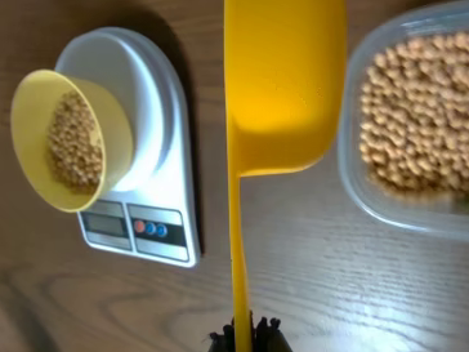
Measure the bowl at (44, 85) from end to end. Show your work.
True span ≈ 12.1 cm
Endpoints: (23, 80), (110, 188)
Span in pixels = √((110 − 23)² + (188 − 80)²) = 139 px
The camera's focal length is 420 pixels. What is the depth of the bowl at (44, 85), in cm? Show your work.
Depth = focal length × true span / span in pixels = 420 × 12.1 / 139 = 36.6 cm
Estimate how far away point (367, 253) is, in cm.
33.1
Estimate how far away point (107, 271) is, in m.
0.49
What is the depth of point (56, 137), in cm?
39.1
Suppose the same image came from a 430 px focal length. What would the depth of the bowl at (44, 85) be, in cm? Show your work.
Depth = focal length × true span / span in pixels = 430 × 12.1 / 139 = 37.4 cm
